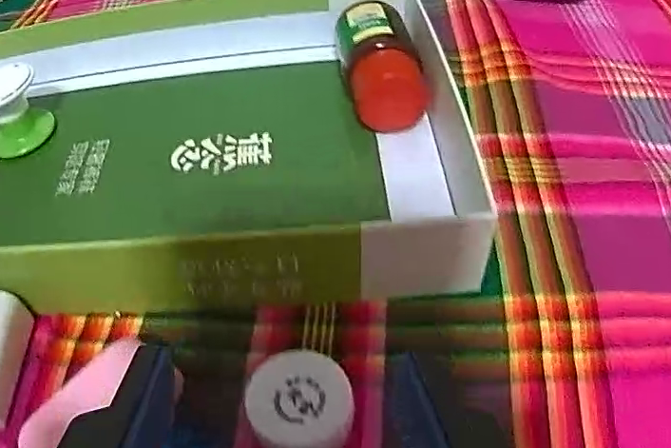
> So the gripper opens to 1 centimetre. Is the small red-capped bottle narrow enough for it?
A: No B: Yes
A: No
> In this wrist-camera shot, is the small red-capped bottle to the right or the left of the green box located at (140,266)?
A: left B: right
B: right
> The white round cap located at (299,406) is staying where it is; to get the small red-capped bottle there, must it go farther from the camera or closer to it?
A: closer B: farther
A: closer
